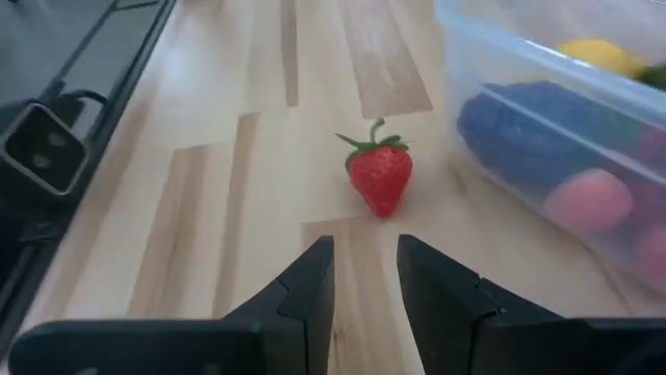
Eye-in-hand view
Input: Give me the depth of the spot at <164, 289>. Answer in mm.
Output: 168 mm
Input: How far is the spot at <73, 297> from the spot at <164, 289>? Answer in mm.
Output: 49 mm
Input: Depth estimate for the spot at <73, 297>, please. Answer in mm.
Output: 171 mm
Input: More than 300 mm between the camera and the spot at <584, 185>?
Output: no
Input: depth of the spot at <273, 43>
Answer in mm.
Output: 305 mm
